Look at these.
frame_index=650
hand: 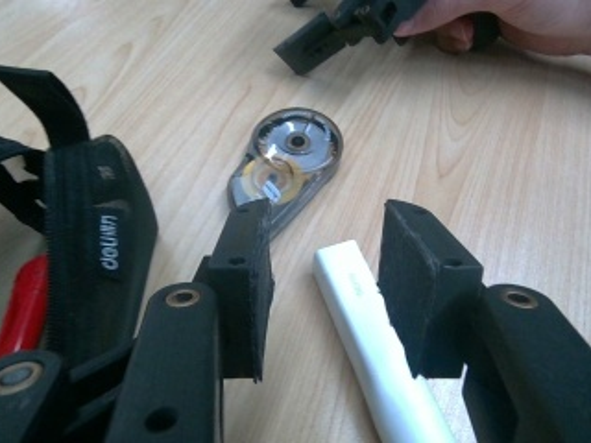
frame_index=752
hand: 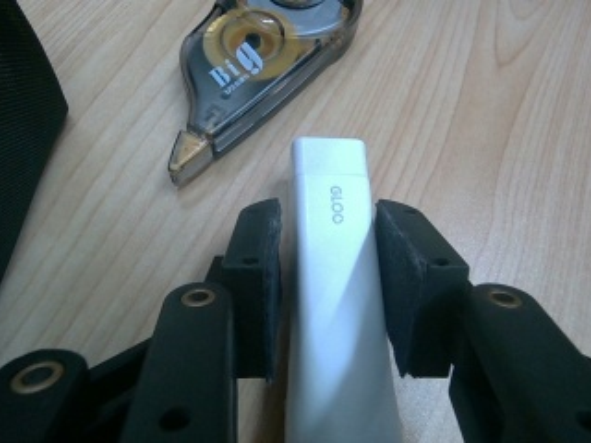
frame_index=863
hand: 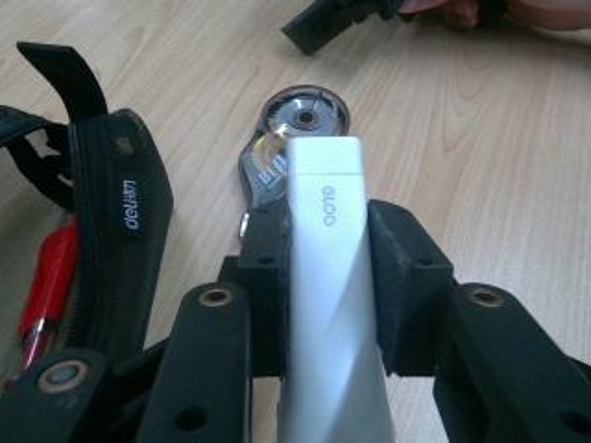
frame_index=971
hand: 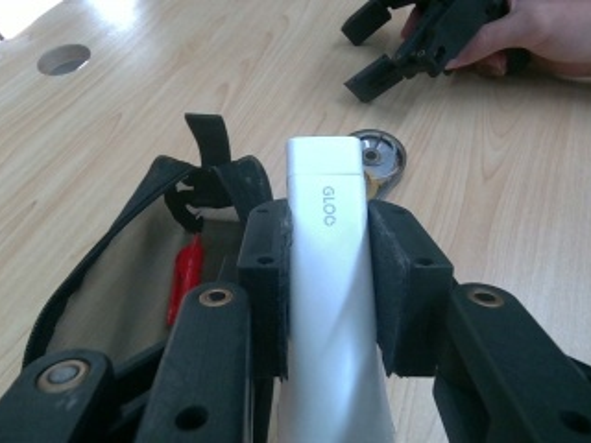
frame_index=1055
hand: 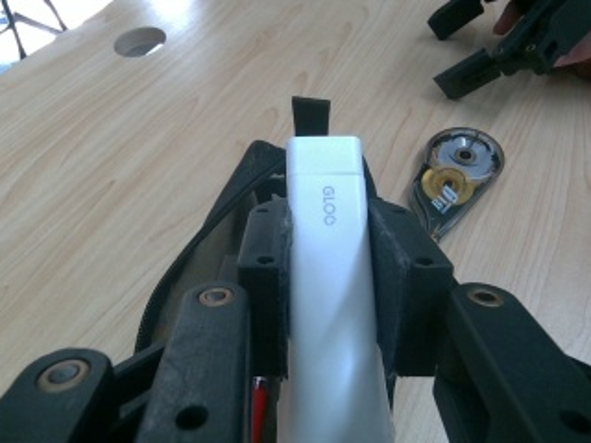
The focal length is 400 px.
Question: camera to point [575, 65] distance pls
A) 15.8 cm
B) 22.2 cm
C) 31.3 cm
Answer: C) 31.3 cm

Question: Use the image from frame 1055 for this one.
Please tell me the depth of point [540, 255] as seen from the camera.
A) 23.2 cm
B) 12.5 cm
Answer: A) 23.2 cm

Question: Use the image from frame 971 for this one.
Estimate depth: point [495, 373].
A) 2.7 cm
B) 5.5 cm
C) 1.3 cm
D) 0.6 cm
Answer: B) 5.5 cm

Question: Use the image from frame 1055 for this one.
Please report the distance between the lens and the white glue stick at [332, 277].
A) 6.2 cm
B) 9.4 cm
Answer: B) 9.4 cm

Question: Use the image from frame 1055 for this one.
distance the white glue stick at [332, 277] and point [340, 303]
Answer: 0.6 cm.

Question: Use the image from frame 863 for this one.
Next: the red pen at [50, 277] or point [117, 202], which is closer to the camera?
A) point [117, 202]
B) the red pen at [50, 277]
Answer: A) point [117, 202]

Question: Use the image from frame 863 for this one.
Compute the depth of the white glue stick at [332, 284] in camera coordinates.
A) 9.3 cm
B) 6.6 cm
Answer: A) 9.3 cm

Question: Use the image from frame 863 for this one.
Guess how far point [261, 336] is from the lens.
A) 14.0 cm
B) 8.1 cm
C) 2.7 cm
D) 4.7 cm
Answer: B) 8.1 cm

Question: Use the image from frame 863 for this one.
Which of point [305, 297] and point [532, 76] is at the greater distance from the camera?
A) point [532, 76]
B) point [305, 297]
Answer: A) point [532, 76]

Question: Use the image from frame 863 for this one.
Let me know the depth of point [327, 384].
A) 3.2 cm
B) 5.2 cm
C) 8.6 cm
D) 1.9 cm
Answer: C) 8.6 cm

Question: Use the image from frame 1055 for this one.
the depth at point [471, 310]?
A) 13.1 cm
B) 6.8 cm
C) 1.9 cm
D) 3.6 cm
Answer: B) 6.8 cm

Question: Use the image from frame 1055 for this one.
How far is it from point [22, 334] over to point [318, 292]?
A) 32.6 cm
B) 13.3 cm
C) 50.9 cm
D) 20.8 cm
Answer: D) 20.8 cm

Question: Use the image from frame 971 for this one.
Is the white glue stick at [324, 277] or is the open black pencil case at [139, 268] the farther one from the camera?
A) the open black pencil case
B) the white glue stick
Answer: A) the open black pencil case

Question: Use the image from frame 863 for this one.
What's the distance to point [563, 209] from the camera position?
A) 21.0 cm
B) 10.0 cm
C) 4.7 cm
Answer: A) 21.0 cm

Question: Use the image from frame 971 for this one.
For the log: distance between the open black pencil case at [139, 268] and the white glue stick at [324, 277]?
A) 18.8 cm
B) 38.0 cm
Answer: A) 18.8 cm

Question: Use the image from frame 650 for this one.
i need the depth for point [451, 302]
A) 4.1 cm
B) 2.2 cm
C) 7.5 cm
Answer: C) 7.5 cm

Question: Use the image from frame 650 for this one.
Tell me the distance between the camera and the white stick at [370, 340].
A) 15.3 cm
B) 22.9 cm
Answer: A) 15.3 cm

